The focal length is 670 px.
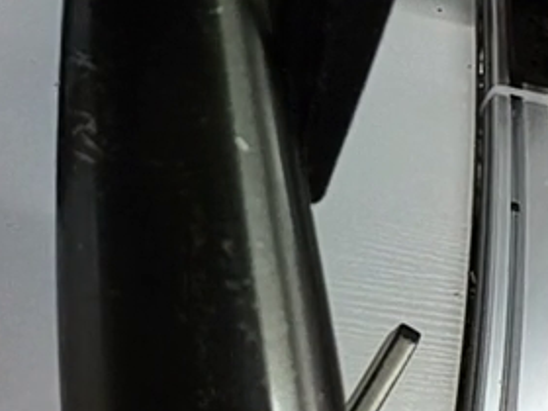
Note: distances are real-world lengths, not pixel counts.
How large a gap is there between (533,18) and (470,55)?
2.21 inches

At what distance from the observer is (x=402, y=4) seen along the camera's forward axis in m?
0.453

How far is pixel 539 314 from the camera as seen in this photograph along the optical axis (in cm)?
34.4

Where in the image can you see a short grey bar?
(382, 374)

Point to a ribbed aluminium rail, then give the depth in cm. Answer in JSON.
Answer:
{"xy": [543, 249], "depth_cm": 36.2}

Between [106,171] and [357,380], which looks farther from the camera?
[357,380]

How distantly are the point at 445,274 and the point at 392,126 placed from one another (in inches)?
3.92

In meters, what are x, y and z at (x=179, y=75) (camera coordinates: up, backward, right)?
(0.013, -0.066, -0.010)

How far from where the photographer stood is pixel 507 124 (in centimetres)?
40.1

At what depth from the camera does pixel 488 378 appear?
32.9 cm

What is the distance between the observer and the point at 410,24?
1.459 feet

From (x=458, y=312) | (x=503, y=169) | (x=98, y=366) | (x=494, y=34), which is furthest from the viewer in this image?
(x=494, y=34)

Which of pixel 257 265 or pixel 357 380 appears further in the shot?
pixel 357 380

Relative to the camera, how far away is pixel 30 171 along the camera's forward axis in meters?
0.371

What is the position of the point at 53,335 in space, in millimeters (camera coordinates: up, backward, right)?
(-69, -330, -113)

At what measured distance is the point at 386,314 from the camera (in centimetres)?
35.0

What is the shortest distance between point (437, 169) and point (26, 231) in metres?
0.242

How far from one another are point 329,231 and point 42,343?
6.54 inches

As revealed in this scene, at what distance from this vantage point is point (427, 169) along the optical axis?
39.3cm
